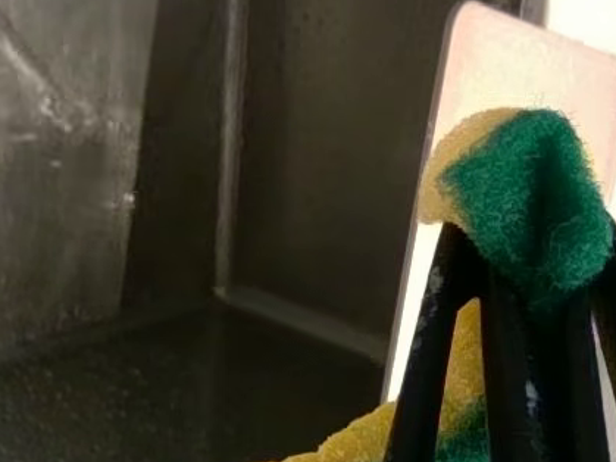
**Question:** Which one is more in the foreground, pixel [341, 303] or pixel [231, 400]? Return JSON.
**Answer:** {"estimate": "pixel [231, 400]"}

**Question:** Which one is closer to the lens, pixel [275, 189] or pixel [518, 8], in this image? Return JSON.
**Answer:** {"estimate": "pixel [518, 8]"}

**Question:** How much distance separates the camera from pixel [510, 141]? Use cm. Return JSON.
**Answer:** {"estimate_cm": 12.2}

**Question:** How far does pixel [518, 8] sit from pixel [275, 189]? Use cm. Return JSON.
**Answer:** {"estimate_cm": 20.1}

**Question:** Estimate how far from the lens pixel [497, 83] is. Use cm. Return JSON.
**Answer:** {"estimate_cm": 48.7}

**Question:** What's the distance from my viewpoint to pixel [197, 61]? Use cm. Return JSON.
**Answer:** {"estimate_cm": 62.6}

